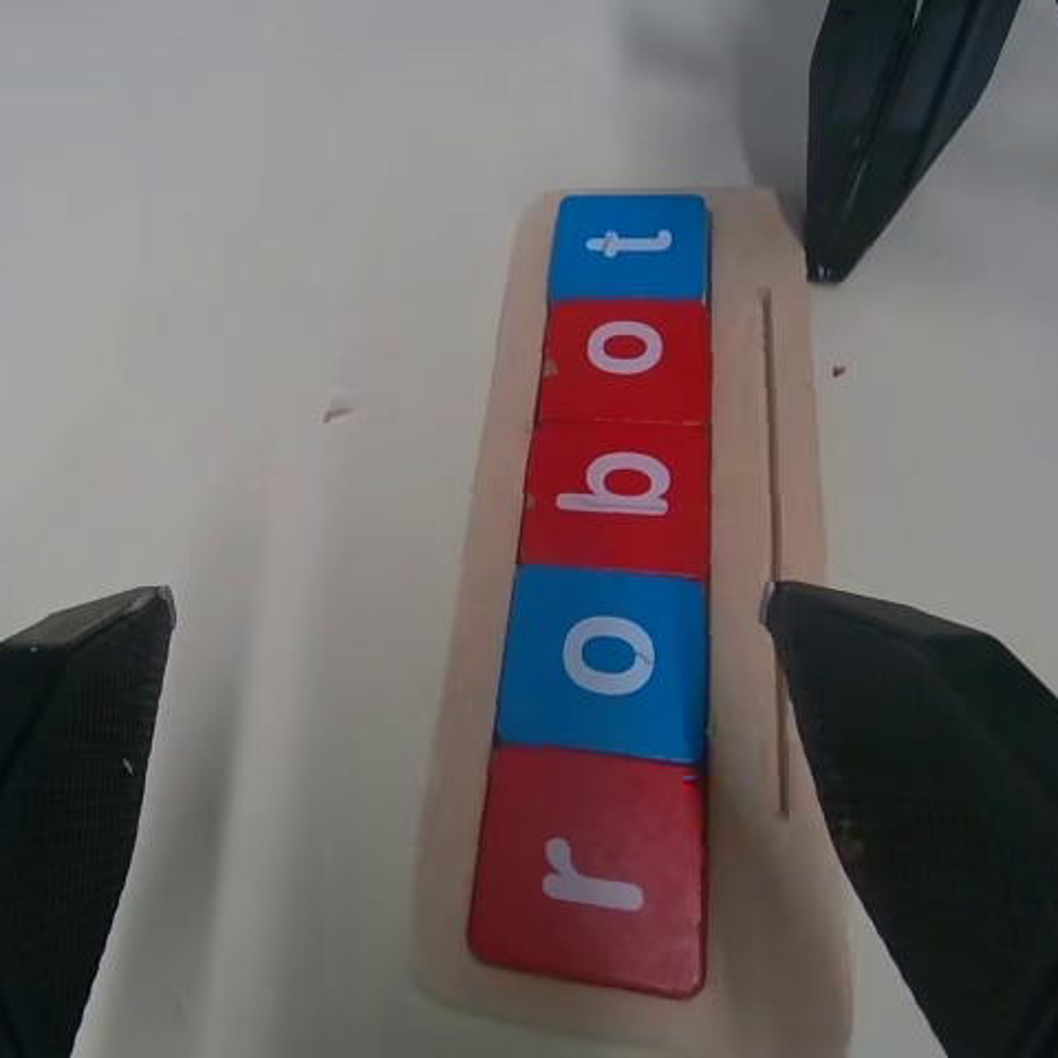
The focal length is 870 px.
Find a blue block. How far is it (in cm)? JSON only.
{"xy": [609, 649], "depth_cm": 12.5}
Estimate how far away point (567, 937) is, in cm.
10.8
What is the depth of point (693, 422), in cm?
14.4
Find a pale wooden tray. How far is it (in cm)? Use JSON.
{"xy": [776, 997], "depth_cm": 10.4}
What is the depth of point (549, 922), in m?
0.11
